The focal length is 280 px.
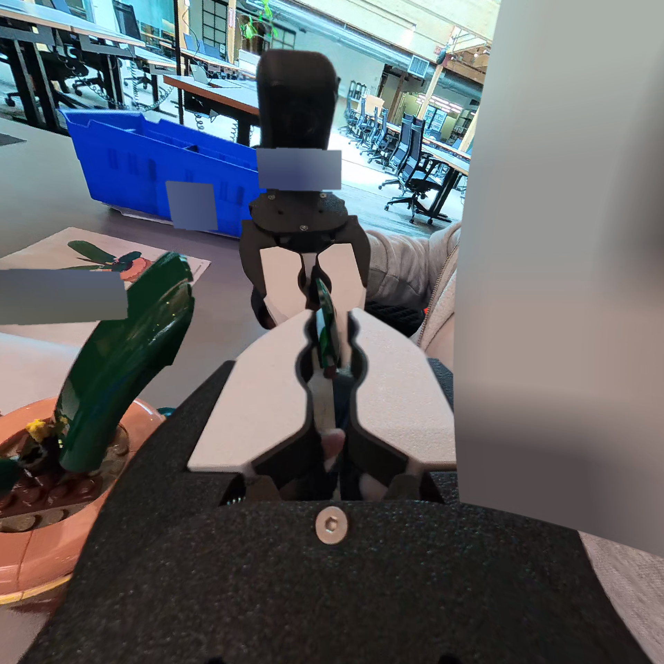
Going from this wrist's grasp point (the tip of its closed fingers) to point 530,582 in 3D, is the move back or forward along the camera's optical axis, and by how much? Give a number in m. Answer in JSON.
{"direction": "back", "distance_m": 0.101}

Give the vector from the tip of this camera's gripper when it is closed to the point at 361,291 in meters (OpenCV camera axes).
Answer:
(0.019, -0.017, 0.036)

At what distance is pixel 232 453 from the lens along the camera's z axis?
0.217 feet

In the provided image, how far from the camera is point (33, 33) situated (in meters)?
1.806

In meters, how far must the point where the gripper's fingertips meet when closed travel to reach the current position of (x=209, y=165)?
0.362

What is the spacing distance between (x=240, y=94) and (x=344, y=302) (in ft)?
6.973

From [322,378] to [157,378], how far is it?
0.482ft

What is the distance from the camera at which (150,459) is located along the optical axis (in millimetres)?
65

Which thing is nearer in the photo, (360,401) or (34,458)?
(360,401)

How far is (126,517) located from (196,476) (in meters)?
0.013

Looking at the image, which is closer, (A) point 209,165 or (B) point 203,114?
(A) point 209,165

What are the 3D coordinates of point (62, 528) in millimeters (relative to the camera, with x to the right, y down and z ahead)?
(-98, 71, 101)

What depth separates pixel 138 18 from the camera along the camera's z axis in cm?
435.1

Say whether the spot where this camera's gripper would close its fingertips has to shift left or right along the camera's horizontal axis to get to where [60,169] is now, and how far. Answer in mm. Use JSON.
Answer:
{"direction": "left", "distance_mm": 462}

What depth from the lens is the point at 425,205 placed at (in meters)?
4.083

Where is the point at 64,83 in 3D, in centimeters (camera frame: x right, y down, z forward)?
(-268.3, -249.2, 279.0)

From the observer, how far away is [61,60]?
2.380 metres

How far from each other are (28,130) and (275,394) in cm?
88.5

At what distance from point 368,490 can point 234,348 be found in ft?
0.593

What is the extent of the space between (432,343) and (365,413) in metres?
0.230

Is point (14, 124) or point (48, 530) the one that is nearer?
point (48, 530)

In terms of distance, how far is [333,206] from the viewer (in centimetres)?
21.8

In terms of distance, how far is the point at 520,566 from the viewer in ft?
0.146

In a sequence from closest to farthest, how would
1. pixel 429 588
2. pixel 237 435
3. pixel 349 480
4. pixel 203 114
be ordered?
pixel 429 588
pixel 237 435
pixel 349 480
pixel 203 114

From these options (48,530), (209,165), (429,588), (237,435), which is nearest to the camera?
(429,588)

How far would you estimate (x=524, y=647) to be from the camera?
0.122 feet

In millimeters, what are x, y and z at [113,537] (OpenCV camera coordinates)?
(-41, 38, 52)
